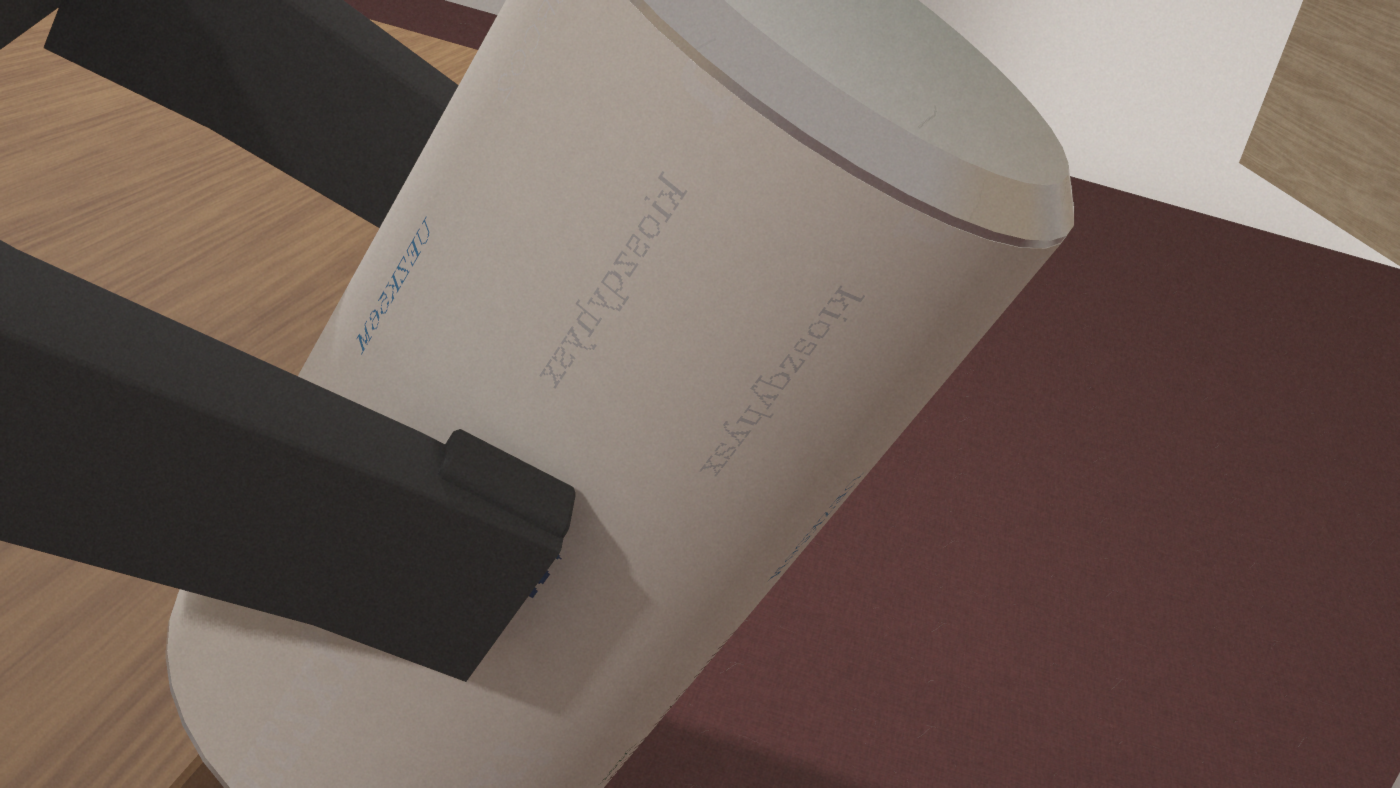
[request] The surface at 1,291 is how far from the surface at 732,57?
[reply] roughly 2.7 inches
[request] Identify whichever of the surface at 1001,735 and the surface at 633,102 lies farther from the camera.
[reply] the surface at 1001,735
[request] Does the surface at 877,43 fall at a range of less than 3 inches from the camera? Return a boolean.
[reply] false
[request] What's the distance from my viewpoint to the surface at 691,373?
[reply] roughly 5.7 inches
